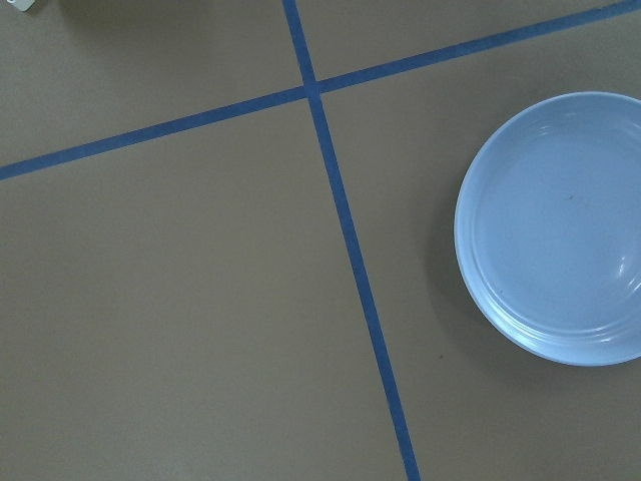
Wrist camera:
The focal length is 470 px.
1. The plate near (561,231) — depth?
The camera depth at the plate near (561,231) is 0.358 metres.
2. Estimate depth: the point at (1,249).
The point at (1,249) sits 0.373 metres from the camera.
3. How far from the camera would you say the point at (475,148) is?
Looking through the camera, the point at (475,148) is about 0.366 metres away.
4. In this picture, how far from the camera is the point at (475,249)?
The point at (475,249) has a depth from the camera of 0.358 metres.
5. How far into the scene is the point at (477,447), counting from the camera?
Along the camera's viewing axis, the point at (477,447) is 0.372 metres out.
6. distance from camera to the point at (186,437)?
In this image, the depth of the point at (186,437) is roughly 0.375 metres.
